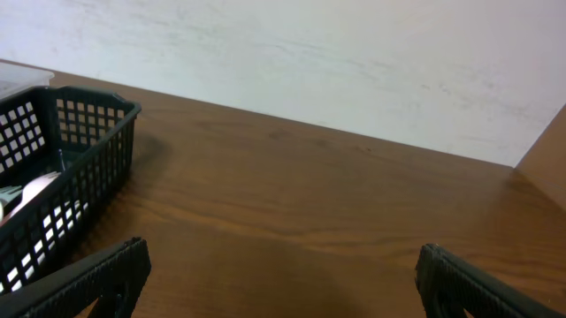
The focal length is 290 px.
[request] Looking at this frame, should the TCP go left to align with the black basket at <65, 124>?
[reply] yes
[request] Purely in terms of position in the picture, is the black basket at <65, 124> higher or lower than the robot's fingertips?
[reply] higher
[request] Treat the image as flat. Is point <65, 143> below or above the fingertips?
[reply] above
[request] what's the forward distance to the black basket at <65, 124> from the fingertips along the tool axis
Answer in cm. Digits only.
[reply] 28.6
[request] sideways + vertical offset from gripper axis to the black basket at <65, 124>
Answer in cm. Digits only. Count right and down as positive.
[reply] -28.5, 4.4
